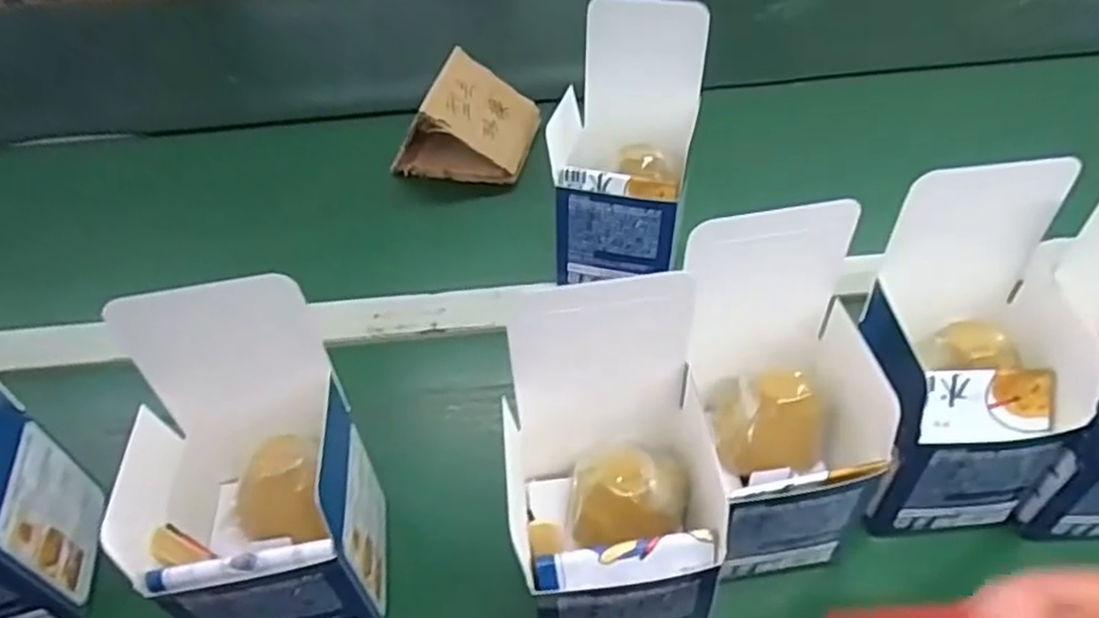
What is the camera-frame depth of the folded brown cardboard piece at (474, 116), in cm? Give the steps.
Opposite edges: (460, 46), (398, 174)
True size across the view ≈ 12.6 cm
Size in the image = √((460 − 398)² + (174 − 46)²) = 142 px
Focal length ≈ 710 px
Distance = focal length × true size / size in the image = 710 × 12.6 / 142 = 63.0 cm
